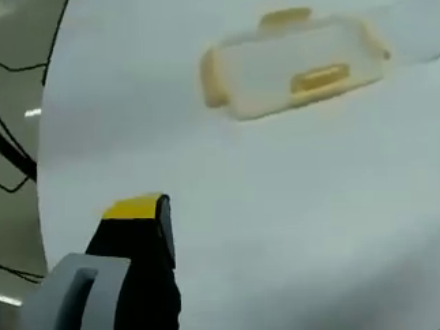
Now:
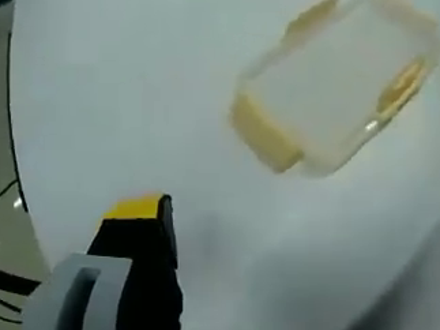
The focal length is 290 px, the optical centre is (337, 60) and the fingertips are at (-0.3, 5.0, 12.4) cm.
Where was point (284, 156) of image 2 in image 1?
[215, 98]
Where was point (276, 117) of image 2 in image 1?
[226, 74]
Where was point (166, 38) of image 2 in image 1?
[187, 4]
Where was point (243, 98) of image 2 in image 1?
[212, 56]
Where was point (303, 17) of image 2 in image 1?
[278, 14]
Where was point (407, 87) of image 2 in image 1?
[325, 84]
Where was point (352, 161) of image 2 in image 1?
[261, 120]
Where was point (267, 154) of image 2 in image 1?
[207, 94]
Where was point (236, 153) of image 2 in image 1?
[189, 87]
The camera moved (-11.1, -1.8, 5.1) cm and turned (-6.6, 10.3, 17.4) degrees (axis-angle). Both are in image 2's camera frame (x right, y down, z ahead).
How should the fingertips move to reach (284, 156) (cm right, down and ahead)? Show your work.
Same point in image 1: (215, 98)
Lens distortion: large, but it mostly cancels out here
Corrected for the turn = (215, 98) rotated by (6.6, -10.3, -17.4) degrees = (165, 112)
Disparity in x = 165 − 284 = -119 px
Pixels from centre = 165 − 337 = -172 px
Depth = (focal length × move right − pixels from centre × move ahead) ÷ disparity = (290 × (-11.1) − (-172) × 5.1) ÷ (-119) = (-3219 − (-877.2)) ÷ (-119) = -2341.8 ÷ (-119) = 19.7 cm
Right of the camera ≈ -3.9 cm
Down from the camera ≈ 6.9 cm
Offset = (right, down, depth) − fingertips = (-3.9, 6.9, 19.7) − (-0.3, 5.0, 12.4) = (-3.6, 1.9, 7.3) cm
Between the fingers? no
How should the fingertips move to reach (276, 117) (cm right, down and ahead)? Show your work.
Same point in image 1: (226, 74)
Lens distortion: small
Corrected for the turn = (226, 74) rotated by (6.6, -10.3, -17.4) degrees = (168, 84)
Disparity in x = 168 − 276 = -108 px
Pixels from centre = 168 − 337 = -169 px
Depth = (focal length × move right − pixels from centre × move ahead) ÷ disparity = (290 × (-11.1) − (-169) × 5.1) ÷ (-108) = (-3219 − (-861.9)) ÷ (-108) = -2357.1 ÷ (-108) = 21.8 cm
Right of the camera ≈ -4.8 cm
Down from the camera ≈ 4.5 cm
Offset = (right, down, depth) − fingertips = (-4.8, 4.5, 21.8) − (-0.3, 5.0, 12.4) = (-4.5, -0.5, 9.4) cm
Between the fingers? no
